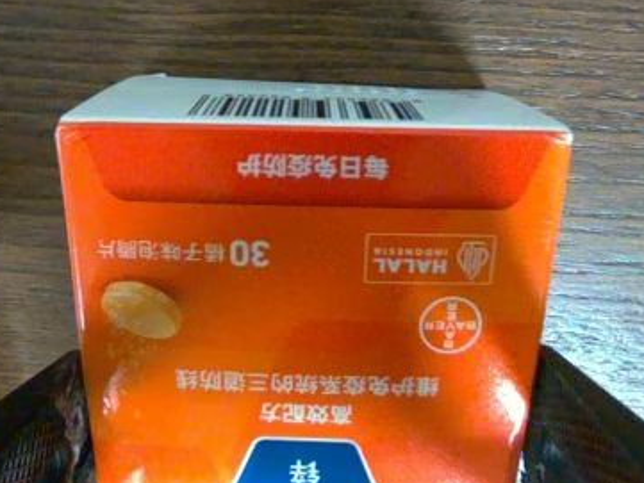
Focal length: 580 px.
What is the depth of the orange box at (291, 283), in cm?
8.0
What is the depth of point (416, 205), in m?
0.076
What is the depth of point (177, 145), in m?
0.075
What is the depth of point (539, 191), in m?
0.075
